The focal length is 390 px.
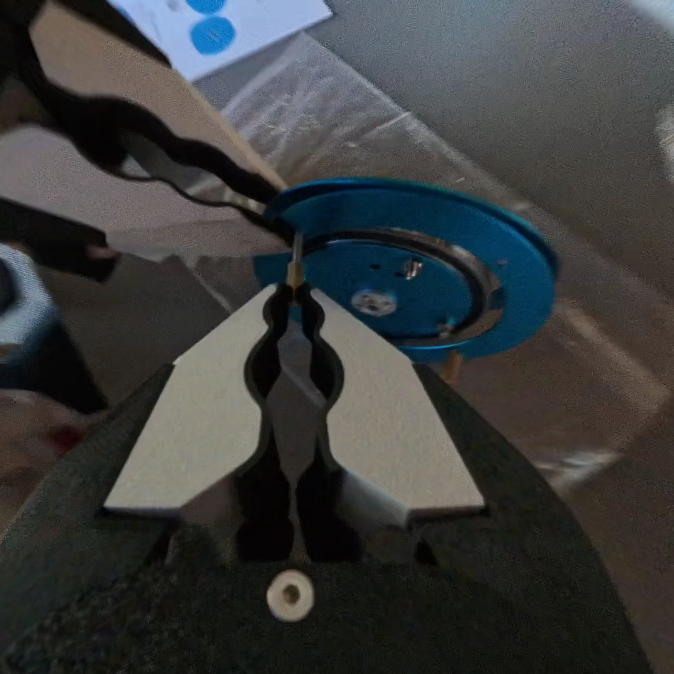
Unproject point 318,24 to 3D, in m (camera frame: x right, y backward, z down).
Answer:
(-0.015, -0.275, -0.227)

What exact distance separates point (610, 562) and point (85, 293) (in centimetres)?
32.2

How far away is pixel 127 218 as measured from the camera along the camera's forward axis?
0.116 metres

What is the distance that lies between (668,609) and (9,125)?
1.087 feet

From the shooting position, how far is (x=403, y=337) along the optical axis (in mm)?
191

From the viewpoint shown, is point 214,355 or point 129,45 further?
point 129,45

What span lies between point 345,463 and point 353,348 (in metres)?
0.037

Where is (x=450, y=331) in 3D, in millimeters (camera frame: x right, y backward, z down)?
(49, -177, -3)

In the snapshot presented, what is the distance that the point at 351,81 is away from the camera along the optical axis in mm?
264

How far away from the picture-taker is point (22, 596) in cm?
4.9

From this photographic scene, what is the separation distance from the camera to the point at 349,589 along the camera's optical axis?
0.051m

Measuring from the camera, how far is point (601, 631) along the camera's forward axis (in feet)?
0.178

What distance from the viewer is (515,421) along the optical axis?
0.214 m

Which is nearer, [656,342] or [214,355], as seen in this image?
[214,355]

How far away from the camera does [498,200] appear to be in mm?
244

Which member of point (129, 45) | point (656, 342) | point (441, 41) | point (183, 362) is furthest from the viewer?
point (441, 41)

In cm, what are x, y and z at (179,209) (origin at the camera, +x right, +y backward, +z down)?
(-5.2, -12.2, -4.2)

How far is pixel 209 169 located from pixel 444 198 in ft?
0.281

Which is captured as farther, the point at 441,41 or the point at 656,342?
the point at 441,41

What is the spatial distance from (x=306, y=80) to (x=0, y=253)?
237 millimetres

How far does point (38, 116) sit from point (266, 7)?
232 mm

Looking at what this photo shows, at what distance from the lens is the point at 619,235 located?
0.783 feet

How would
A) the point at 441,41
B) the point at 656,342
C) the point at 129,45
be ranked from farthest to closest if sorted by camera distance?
1. the point at 441,41
2. the point at 656,342
3. the point at 129,45
